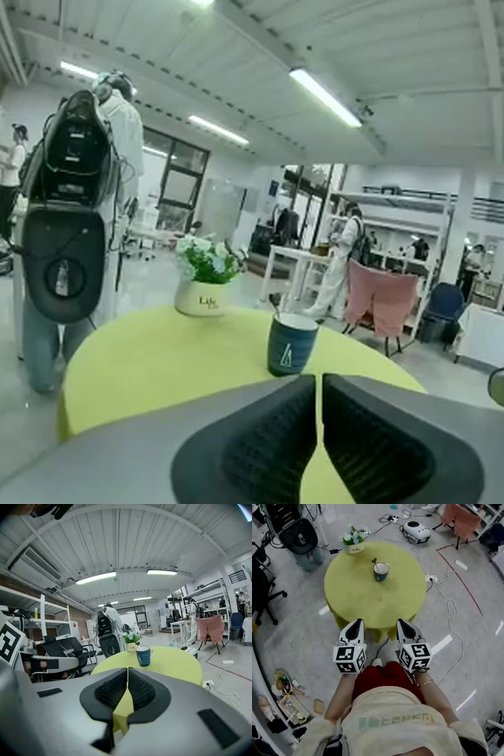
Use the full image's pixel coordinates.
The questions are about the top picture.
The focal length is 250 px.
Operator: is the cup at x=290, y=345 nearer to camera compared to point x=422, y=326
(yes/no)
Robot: yes
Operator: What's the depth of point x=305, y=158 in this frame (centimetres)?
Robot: Looks like 487.3 cm.
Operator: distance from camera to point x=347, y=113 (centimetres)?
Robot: Approximately 267.9 cm.
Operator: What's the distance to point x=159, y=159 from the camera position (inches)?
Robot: Roughly 195.2 in.
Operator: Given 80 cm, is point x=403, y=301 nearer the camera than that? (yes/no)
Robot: no
